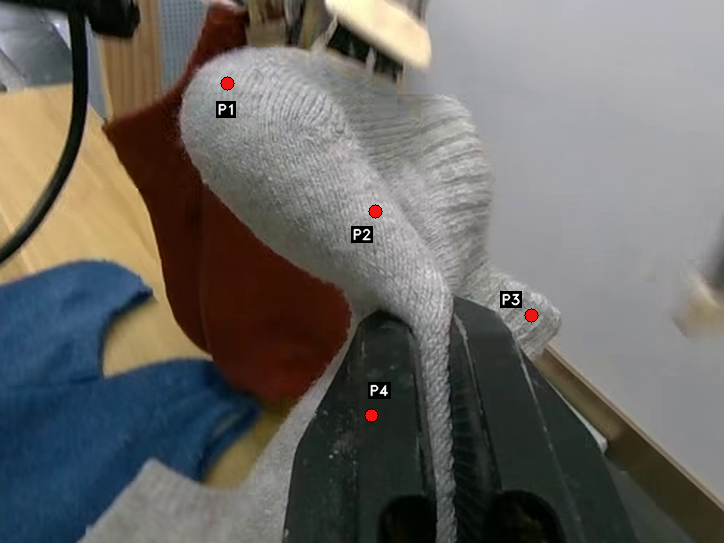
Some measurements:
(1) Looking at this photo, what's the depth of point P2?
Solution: Approximately 0.094 metres
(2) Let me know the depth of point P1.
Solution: Approximately 0.098 metres
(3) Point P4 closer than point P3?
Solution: Yes
